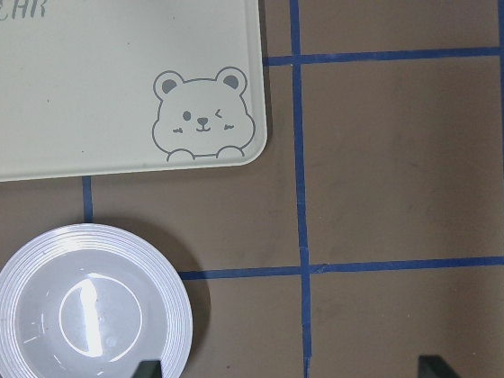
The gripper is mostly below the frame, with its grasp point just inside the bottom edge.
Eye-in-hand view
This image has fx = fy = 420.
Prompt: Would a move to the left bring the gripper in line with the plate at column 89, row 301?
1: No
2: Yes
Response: 2: Yes

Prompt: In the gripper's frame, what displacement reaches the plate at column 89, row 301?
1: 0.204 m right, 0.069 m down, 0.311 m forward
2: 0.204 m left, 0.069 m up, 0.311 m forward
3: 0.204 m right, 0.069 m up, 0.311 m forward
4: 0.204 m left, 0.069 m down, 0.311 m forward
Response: 4: 0.204 m left, 0.069 m down, 0.311 m forward

